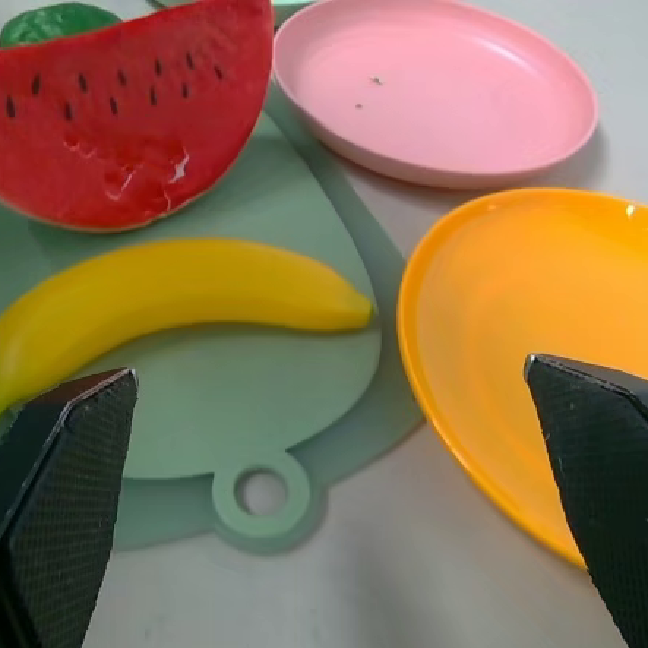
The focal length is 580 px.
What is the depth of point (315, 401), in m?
0.22
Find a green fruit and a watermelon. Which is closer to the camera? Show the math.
Green fruit: at (49, 22), depth ≈ 27.7 cm
Watermelon: at (101, 130), depth ≈ 23.6 cm
Comparison: 23.6 < 27.7
Closer to the camera: watermelon
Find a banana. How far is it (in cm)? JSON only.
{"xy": [127, 293], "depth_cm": 21.1}
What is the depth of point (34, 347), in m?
0.20
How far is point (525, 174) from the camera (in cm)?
29.7
